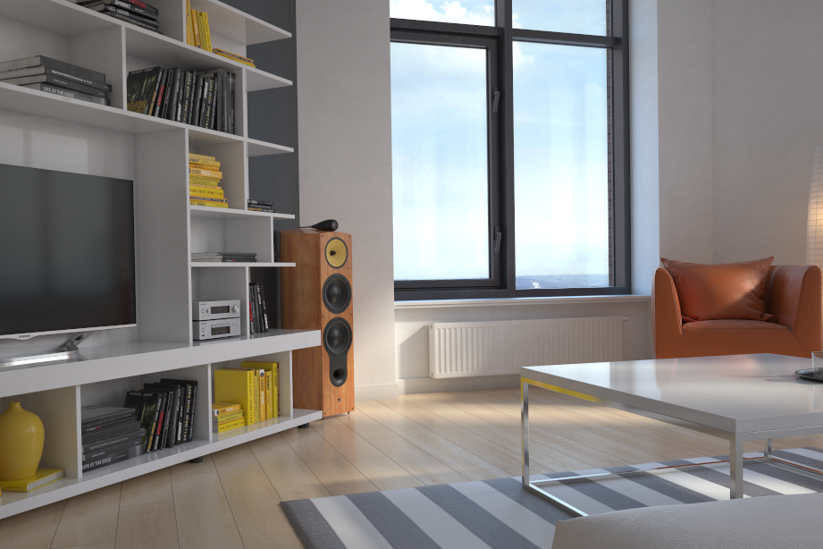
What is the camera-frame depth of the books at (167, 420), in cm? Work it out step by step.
Opposite edges: (161, 383), (168, 447)
Actual span parallel to the image plane ~ 27.1 cm
Span in the image = sqrt((168 - 161)**2 + (447 - 383)**2) = 64 px
Focal length ~ 790 px
Distance from the camera = focal length * actual span / span in the image = 790 * 27.1 / 64 = 334.5 cm
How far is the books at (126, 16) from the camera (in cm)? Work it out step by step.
Opposite edges: (89, 4), (158, 28)
Actual span parallel to the image plane ~ 30.6 cm
Span in the image = sqrt((158 - 89)**2 + (28 - 4)**2) = 73 px
Distance from the camera = focal length * actual span / span in the image = 790 * 30.6 / 73 = 331.2 cm
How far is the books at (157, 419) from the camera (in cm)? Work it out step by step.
Opposite edges: (155, 389), (158, 449)
Actual span parallel to the image plane ~ 25.0 cm
Span in the image = sqrt((158 - 155)**2 + (449 - 389)**2) = 60 px
Distance from the camera = focal length * actual span / span in the image = 790 * 25.0 / 60 = 329.2 cm
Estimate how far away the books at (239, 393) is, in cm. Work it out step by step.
Opposite edges: (246, 368), (246, 425)
Actual span parallel to the image plane ~ 27.4 cm
Span in the image = 425 - 368 = 57 px
Distance from the camera = focal length * actual span / span in the image = 790 * 27.4 / 57 = 379.8 cm
